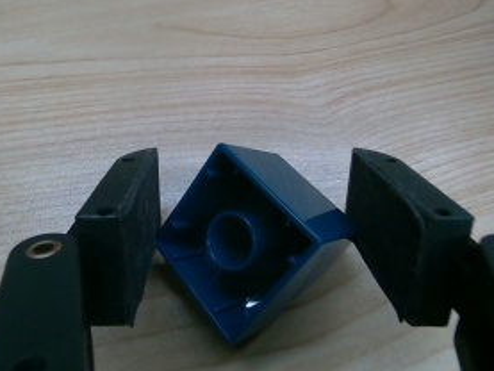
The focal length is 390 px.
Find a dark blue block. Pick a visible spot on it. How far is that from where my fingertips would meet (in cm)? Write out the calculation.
Where the fingertips would meet: at (249, 183), depth ≈ 11.4 cm
Dark blue block: at (254, 229), depth ≈ 7.9 cm
Ahead = object depth - fingertip depth = 7.9 - 11.4 = -3.5 cm
Right of the fingertips ≈ -0.2 cm
Down from the fingertips ≈ 0.7 cm
Straight-line distance = sqrt(ahead^2 + right^2 + down^2) = sqrt((-3.5)^2 + (-0.2)^2 + 0.7^2) = 3.6 cm
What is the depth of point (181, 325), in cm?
10.0
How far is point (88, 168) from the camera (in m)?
0.120
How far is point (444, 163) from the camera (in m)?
0.125
